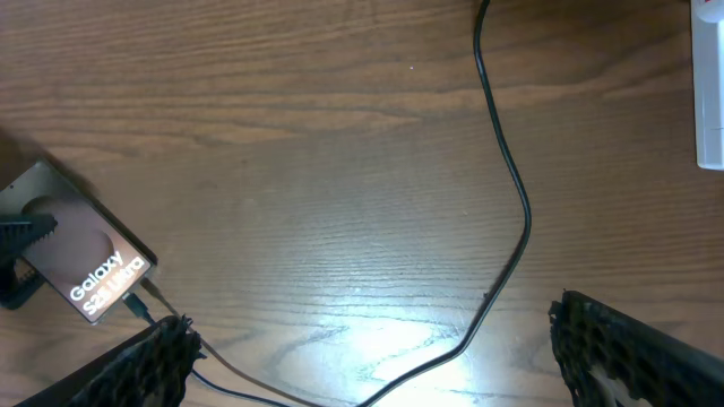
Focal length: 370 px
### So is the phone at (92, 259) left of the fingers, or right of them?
Left

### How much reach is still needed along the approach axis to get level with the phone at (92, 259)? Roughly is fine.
9 in

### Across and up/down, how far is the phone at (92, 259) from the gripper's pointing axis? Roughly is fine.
11 in left / 5 in down

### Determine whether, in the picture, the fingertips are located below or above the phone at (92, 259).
Below

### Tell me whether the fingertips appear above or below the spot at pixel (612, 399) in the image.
Above

